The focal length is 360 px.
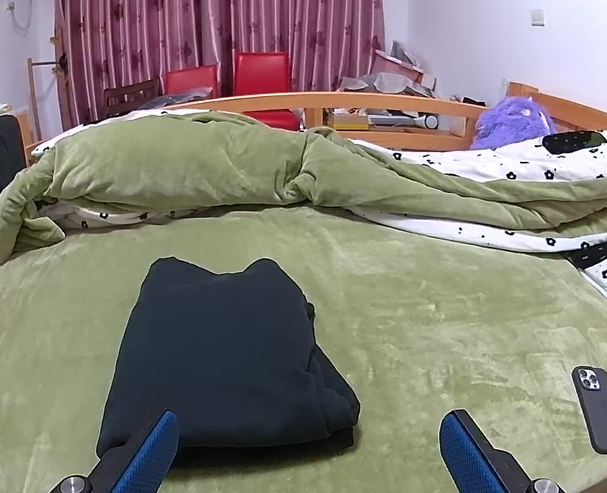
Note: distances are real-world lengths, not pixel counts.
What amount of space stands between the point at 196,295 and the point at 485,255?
0.575 meters

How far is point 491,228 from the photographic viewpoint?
74.2cm

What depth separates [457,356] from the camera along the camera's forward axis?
0.436 meters

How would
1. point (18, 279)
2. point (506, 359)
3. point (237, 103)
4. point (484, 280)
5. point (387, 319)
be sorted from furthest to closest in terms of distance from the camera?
point (237, 103)
point (18, 279)
point (484, 280)
point (387, 319)
point (506, 359)

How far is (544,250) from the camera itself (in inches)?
27.32

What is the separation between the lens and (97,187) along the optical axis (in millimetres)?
776

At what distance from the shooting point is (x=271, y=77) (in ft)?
7.065

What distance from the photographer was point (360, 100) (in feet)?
3.978

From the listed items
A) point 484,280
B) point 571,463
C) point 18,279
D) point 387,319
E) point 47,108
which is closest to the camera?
point 571,463

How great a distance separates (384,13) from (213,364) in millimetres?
2771

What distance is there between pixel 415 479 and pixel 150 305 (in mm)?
393

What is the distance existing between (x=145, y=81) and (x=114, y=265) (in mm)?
1999

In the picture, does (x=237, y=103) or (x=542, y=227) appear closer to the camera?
(x=542, y=227)

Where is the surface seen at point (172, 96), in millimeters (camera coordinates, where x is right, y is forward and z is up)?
(-792, 1987, 963)

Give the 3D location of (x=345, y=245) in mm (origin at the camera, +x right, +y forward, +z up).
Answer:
(85, 720, 2)

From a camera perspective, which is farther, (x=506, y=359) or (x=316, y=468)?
(x=506, y=359)

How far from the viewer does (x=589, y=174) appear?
0.629 m

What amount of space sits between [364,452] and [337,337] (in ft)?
0.600

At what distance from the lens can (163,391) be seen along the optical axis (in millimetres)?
319

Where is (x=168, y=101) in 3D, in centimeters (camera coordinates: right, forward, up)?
(-77.2, 187.1, 87.2)

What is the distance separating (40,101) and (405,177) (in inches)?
109.06

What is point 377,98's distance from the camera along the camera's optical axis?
1216mm

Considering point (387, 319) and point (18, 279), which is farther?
point (18, 279)
